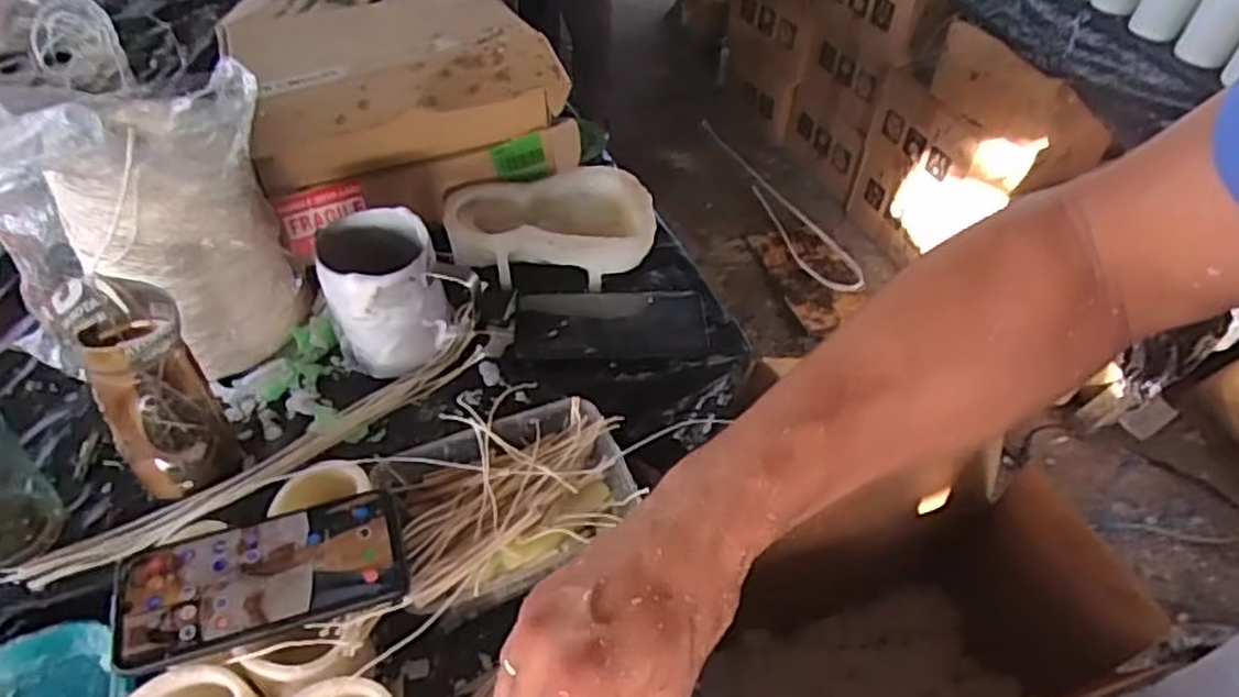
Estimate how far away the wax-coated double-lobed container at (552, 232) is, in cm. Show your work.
Edges: (451, 250), (656, 215)
Real size parallel to the image plane ~ 18.9 cm
Apparent size = sqrt((656 - 451)**2 + (250 - 215)**2) = 208 px
Focal length ~ 790 px
Depth = focal length * real size / apparent size = 790 * 18.9 / 208 = 71.8 cm
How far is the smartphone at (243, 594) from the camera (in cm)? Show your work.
Edges: (112, 622), (402, 538)
Real size parallel to the image plane ~ 17.6 cm
Apparent size = sqrt((402 - 112)**2 + (622 - 538)**2) = 302 px
Depth = focal length * real size / apparent size = 790 * 17.6 / 302 = 46.0 cm
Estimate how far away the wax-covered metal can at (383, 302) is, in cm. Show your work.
Edges: (356, 212), (410, 372)
Real size parallel to the image plane ~ 12.9 cm
Apparent size = sqrt((410 - 356)**2 + (372 - 212)**2) = 169 px
Depth = focal length * real size / apparent size = 790 * 12.9 / 169 = 60.3 cm
